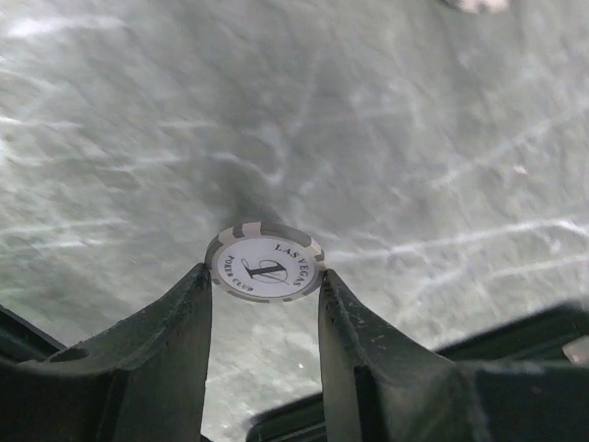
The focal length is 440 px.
the spot at pixel (82, 254) vs the spot at pixel (372, 348), which is further away
A) the spot at pixel (82, 254)
B) the spot at pixel (372, 348)
A
the spot at pixel (519, 193) vs the spot at pixel (392, 342), which is further away
A) the spot at pixel (392, 342)
B) the spot at pixel (519, 193)
B
the spot at pixel (225, 109) vs the spot at pixel (307, 370), which is further away
A) the spot at pixel (307, 370)
B) the spot at pixel (225, 109)
A
i need the depth for the spot at pixel (349, 398)
A) 0.9 inches
B) 1.3 inches
C) 2.0 inches
D) 3.0 inches
D
How much distance lies between the spot at pixel (392, 342) and the spot at pixel (519, 193), point to point?
A) 4.6 inches
B) 2.3 inches
A
how far between the spot at pixel (307, 370) and the spot at pixel (82, 254)
A) 3.1 inches
B) 5.3 inches
B
Estimate, in the real 3D scene, the distance from the spot at pixel (372, 348) to the spot at pixel (225, 109).
A) 5.3 inches
B) 3.2 inches
B
